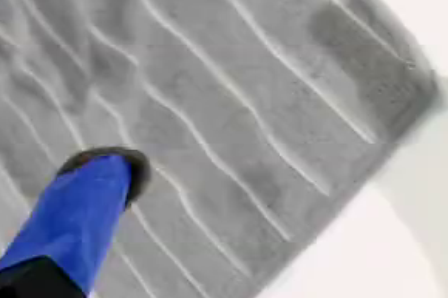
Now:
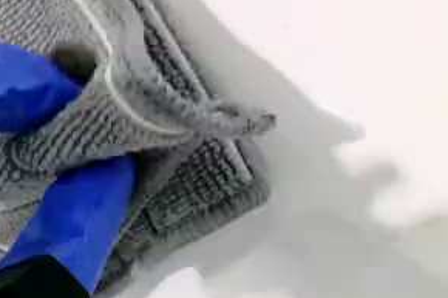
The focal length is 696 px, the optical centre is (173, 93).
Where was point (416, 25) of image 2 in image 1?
[343, 234]
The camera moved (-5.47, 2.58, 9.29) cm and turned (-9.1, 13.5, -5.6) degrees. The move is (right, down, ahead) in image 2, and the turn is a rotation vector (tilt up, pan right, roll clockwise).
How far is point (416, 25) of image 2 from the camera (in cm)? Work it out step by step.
Same point in image 1: (343, 234)
Lens distortion: small
Corrected for the turn = (343, 234) rotated by (9.1, -13.5, 5.6) degrees = (166, 126)
Shift in x = 166 - 416 = -250 px
Pixels from centre = 166 - 173 = -7 px
Depth = (focal length × move right - pixels from centre × move ahead) / shift = (696 × (-5.47) - (-7) × 9.29) / (-250) = (-3807.12 - (-65.03)) / (-250) = -3742.09 / (-250) = 15.0 cm
